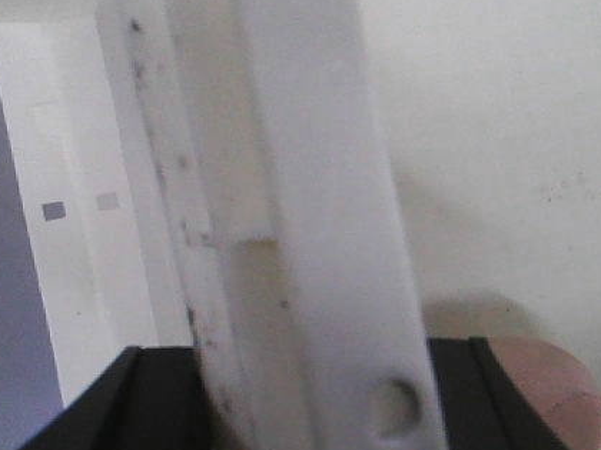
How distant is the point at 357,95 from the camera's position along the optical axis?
67mm

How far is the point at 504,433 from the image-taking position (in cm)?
8.1

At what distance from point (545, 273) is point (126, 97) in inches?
9.51

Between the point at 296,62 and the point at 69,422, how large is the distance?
0.171 feet

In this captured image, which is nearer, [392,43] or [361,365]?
[361,365]

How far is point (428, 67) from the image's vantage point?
0.35 meters

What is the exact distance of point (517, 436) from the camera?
0.08 meters

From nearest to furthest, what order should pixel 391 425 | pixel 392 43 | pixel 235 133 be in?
pixel 391 425 < pixel 235 133 < pixel 392 43

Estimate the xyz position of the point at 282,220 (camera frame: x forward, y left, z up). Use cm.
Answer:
(6.5, 0.2, 0.0)

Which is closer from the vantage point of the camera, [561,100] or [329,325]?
[329,325]

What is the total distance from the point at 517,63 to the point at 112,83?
223 millimetres

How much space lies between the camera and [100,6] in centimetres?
25.9

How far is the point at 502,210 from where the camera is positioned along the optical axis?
365mm

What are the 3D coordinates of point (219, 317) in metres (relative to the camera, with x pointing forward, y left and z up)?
(0.091, 0.010, -0.012)

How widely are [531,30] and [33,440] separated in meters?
0.35

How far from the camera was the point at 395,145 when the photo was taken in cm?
34.9

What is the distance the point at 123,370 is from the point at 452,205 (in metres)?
0.27

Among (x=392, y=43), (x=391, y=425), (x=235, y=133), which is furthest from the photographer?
(x=392, y=43)

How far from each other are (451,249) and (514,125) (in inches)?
3.08

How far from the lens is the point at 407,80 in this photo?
0.35 m

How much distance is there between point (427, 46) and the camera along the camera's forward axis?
34.9 centimetres

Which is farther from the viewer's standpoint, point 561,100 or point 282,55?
point 561,100

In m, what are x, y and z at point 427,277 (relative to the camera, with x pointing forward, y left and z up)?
(0.349, -0.063, -0.026)
